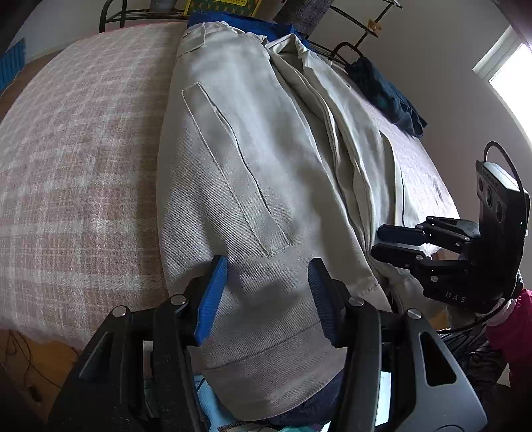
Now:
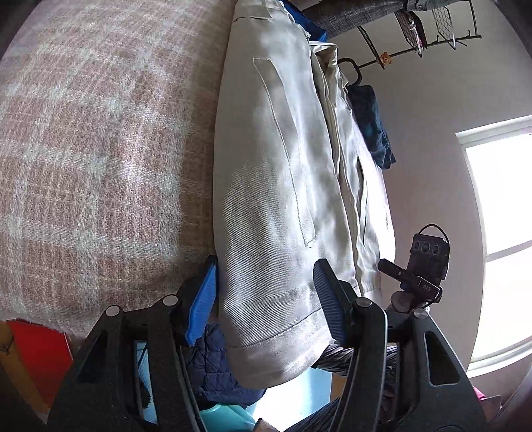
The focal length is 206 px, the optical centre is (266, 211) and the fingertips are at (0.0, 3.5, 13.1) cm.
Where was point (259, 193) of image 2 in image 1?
[190, 216]
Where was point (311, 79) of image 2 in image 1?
[272, 76]
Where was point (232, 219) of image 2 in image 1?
[170, 244]
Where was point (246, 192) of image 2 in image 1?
[178, 218]
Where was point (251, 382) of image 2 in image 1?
[237, 408]
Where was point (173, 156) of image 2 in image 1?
[128, 203]
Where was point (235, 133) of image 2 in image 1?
[166, 167]
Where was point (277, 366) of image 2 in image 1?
[256, 395]
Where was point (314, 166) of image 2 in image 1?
[287, 161]
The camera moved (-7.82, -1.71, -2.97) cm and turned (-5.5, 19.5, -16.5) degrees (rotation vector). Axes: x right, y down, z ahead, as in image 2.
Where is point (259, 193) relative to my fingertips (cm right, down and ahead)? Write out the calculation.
In image 1: (190, 216)
Lens distortion: small
With the camera's turn undone = (190, 216) rotated by (5.5, -19.5, 16.5) degrees = (100, 157)
Disparity in x = 100 - 259 = -159 px
Pixels from centre = 100 - 266 = -166 px
Depth = (focal length * move right - pixels from centre * move ahead) / disparity = (206 * (-7.82) - (-166) * (-2.97)) / (-159) = (-1610.92 - 493.02) / (-159) = -2103.94 / (-159) = 13.2 cm
Right of the camera = (x - centre x) * depth / focal length = (259 - 266) * 13.2 / 206 = -0.4 cm
Down from the camera = (y - centre y) * depth / focal length = (193 - 211) * 13.2 / 206 = -1.2 cm
Offset = (right, down, depth) - fingertips = (-0.4, -1.2, 13.2) - (0.0, 3.5, 13.1) = (-0.4, -4.7, 0.1) cm
If I closed now, would that point be between the fingertips? no
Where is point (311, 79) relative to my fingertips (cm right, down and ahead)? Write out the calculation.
In image 1: (272, 76)
Lens distortion: large, but it mostly cancels out here
With the camera's turn undone = (272, 76) rotated by (5.5, -19.5, 16.5) degrees = (244, 41)
Disparity in x = 244 - 311 = -67 px
Pixels from centre = 244 - 266 = -22 px
Depth = (focal length * move right - pixels from centre * move ahead) / disparity = (206 * (-7.82) - (-22) * (-2.97)) / (-67) = (-1610.92 - 65.34) / (-67) = -1676.26 / (-67) = 25.0 cm
Right of the camera ~ 6.6 cm
Down from the camera ~ -19.2 cm
Offset = (right, down, depth) - fingertips = (6.6, -19.2, 25.0) - (0.0, 3.5, 13.1) = (6.6, -22.7, 11.9) cm
If I closed now, would that point be between the fingertips? no
